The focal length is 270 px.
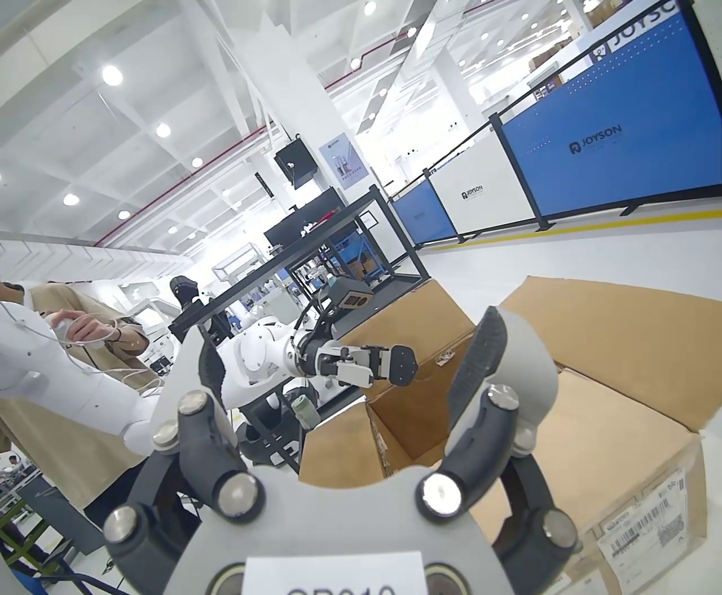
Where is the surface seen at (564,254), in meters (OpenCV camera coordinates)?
(1.539, -0.302, 1.894)

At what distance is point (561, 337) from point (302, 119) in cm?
400.5

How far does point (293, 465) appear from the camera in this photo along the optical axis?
35.28 inches

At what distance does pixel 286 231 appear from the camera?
2.660m

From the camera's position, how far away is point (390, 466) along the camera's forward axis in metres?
0.332

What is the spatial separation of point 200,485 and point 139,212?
6359 mm

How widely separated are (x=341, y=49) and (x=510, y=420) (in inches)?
231.97

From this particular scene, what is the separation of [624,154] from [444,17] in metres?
4.076

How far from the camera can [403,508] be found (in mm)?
54

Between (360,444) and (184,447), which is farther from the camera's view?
(360,444)

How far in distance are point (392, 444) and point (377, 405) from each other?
0.067 meters

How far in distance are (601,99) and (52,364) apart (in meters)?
2.742

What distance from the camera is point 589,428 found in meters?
0.222

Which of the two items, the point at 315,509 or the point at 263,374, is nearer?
the point at 315,509

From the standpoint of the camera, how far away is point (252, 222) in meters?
5.374

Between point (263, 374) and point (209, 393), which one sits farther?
point (263, 374)

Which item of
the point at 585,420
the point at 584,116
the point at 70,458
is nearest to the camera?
the point at 585,420

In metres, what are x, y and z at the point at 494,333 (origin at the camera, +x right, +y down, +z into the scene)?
(0.047, 0.013, 0.089)

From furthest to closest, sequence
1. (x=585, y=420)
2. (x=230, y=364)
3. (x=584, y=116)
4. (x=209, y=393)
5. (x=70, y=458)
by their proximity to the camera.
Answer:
(x=584, y=116) > (x=70, y=458) > (x=230, y=364) > (x=585, y=420) > (x=209, y=393)

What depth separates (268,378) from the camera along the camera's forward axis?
17.55 inches

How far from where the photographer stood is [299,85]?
3377mm

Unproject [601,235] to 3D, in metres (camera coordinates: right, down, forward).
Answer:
(1.754, -0.436, 1.799)

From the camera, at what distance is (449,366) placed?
46.2cm
